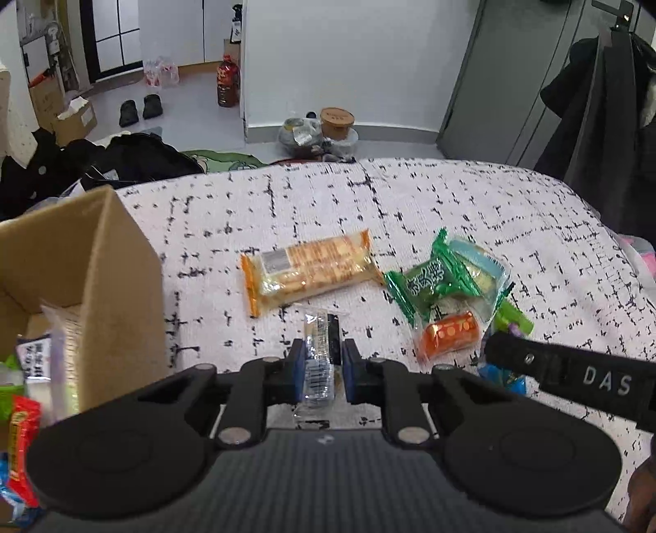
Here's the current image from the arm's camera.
Input: From where this photo was taken, how far away is pixel 247,32? Reply in plain English.
Output: 32.6 in or so.
Input: Next: pixel 72,249 or pixel 296,191, which is closer to the camera? Reply in plain English.
Output: Pixel 72,249 sits closer.
Input: Say which is more distant from the camera: pixel 439,136 or pixel 558,231. Reply in plain English.
Output: Pixel 439,136.
Input: Checking: how far is pixel 329,174 from my camera right now? Reply in plain English.
Output: Around 11.8 in.
